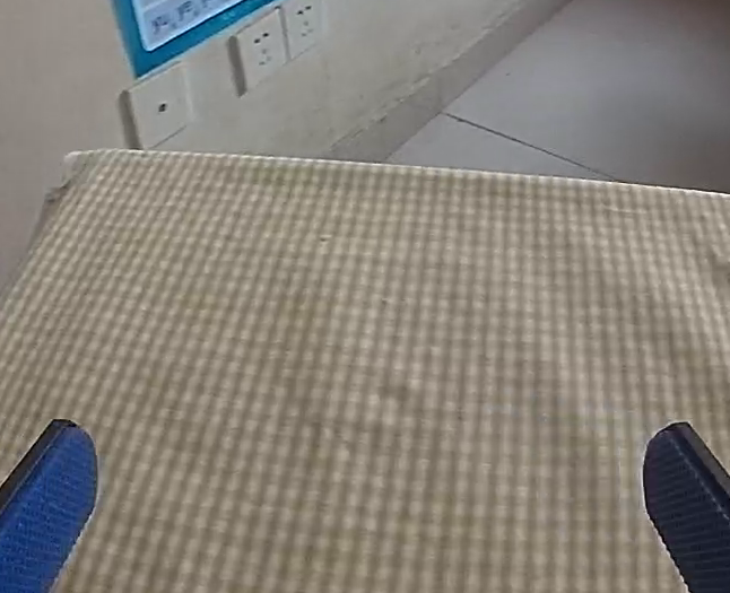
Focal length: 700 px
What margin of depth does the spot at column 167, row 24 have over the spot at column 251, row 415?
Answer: Something like 36.7 cm.
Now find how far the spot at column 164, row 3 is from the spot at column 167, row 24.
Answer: Roughly 2.6 cm.
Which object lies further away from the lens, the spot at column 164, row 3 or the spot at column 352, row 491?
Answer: The spot at column 164, row 3 is farther.
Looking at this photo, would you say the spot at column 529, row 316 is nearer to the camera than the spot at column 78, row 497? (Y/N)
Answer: N
